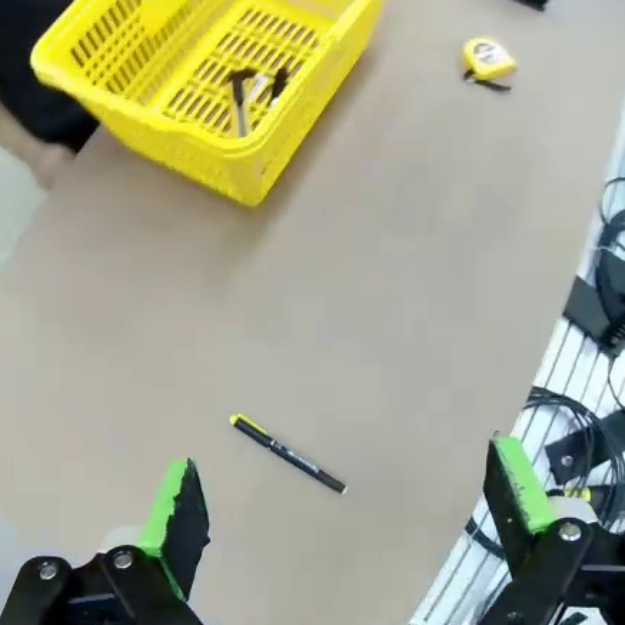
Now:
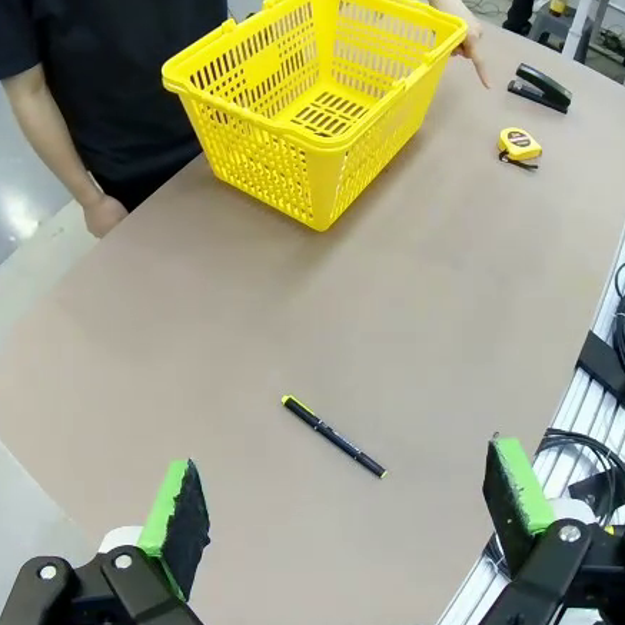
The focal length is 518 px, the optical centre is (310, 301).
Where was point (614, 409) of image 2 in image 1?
[594, 357]
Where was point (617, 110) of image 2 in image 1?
[602, 9]
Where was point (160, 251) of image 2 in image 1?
[80, 249]
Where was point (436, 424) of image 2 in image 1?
[397, 426]
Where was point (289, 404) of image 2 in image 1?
[239, 424]
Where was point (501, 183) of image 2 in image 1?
[466, 111]
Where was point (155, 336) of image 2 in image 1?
[89, 356]
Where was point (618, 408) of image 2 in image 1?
[599, 356]
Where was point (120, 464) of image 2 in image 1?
[82, 498]
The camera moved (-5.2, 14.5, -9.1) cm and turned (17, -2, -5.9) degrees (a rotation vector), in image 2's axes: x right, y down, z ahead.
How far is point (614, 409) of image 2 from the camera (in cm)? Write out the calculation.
Match in image 1: (594, 357)
Lens distortion: too large to triangulate
Depth by eye ≈ 68.5 cm
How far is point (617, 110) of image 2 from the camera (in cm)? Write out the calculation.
Match in image 1: (602, 9)
Lens distortion: too large to triangulate
Depth by eye ≈ 84.3 cm
